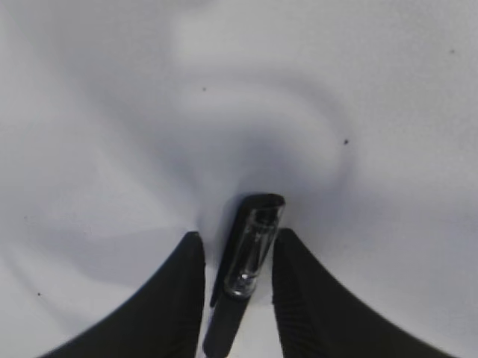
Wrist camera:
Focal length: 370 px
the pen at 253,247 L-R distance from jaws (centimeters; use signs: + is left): -0.5
